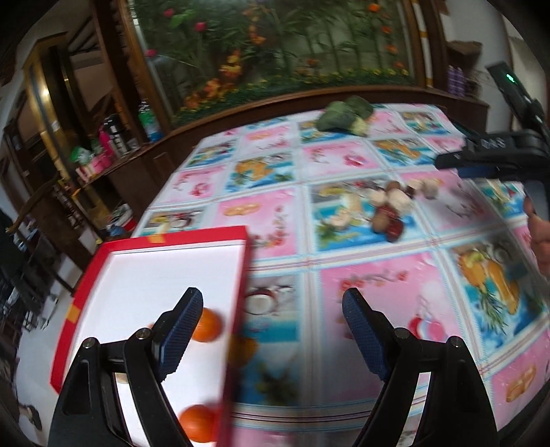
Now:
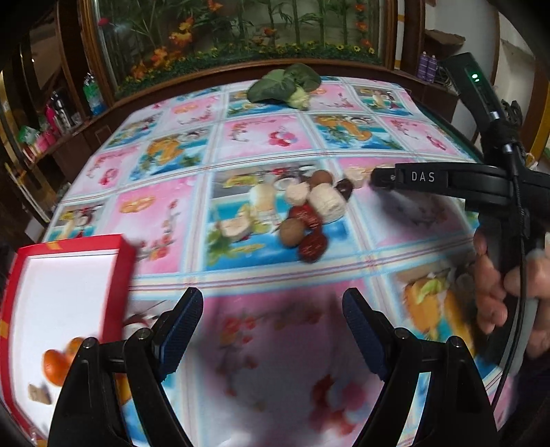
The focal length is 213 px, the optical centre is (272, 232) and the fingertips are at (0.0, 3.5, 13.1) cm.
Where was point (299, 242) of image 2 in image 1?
[386, 229]
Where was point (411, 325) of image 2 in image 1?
[466, 281]
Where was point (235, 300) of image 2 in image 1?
[346, 269]
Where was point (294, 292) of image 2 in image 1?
[387, 261]
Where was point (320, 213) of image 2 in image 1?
[397, 210]
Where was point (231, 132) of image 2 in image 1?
[311, 156]
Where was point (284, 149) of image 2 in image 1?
[359, 168]
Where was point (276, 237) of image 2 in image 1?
[368, 227]
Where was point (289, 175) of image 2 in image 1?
[367, 187]
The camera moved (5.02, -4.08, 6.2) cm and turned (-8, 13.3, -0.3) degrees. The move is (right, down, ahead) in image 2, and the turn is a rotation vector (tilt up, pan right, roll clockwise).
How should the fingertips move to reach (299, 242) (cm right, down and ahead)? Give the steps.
Match in image 1: (386, 229)
Lens distortion: large, but it mostly cancels out here
With the camera's turn undone = (386, 229) rotated by (8, -13.3, 0.3) degrees = (329, 201)
Parallax in y = 201 − 242 = -41 px
Pixels from centre = 201 − 232 = -31 px
Depth = (focal length × move down − pixels from centre × move ahead) / parallax = (213 × (-4.08) − (-31) × 6.2) / (-41) = (-869.04 − (-192.2)) / (-41) = -676.84 / (-41) = 16.5 cm
Right of the camera = (x − centre x) × depth / focal length = (299 − 272) × 16.5 / 213 = 2.1 cm
Down from the camera = (y − centre y) × depth / focal length = (242 − 232) × 16.5 / 213 = 0.8 cm
From the fingertips = (right, down, depth) − fingertips = (2.1, 0.8, 16.5) − (0.0, 3.5, 13.1) = (2.1, -2.7, 3.4) cm
If I closed now, would that point be between the fingertips? no
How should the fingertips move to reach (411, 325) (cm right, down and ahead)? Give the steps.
Match in image 1: (466, 281)
Lens distortion: large, but it mostly cancels out here
With the camera's turn undone = (466, 281) rotated by (8, -13.3, 0.3) degrees = (387, 246)
Parallax in y = 246 − 325 = -79 px
Pixels from centre = 246 − 232 = 14 px
Depth = (focal length × move down − pixels from centre × move ahead) / parallax = (213 × (-4.08) − 14 × 6.2) / (-79) = (-869.04 − 86.8) / (-79) = -955.84 / (-79) = 12.1 cm
Right of the camera ≈ 10.2 cm
Down from the camera ≈ 6.8 cm
From the fingertips = (right, down, depth) − fingertips = (10.2, 6.8, 12.1) − (0.0, 3.5, 13.1) = (10.2, 3.3, -1.0) cm
If I closed now, would that point be between the fingertips? no
